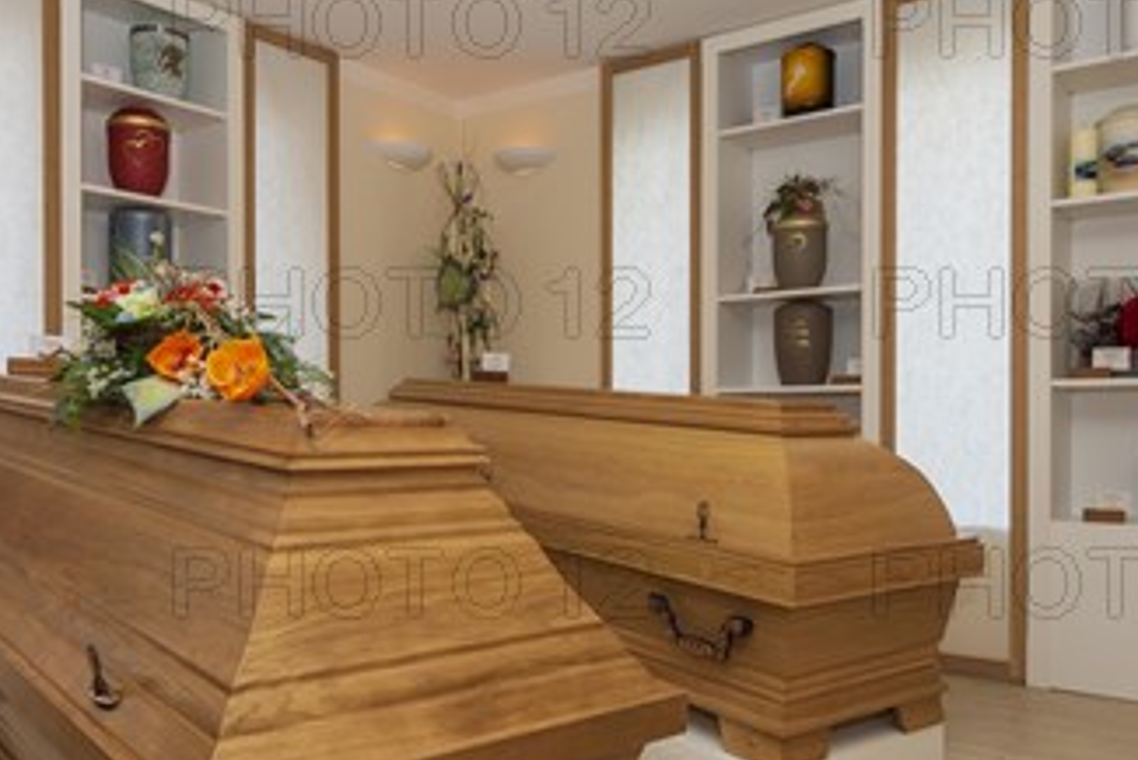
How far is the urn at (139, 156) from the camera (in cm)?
387.7
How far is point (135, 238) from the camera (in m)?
3.969
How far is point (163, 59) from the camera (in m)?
3.961
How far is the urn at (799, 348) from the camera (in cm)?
429.7
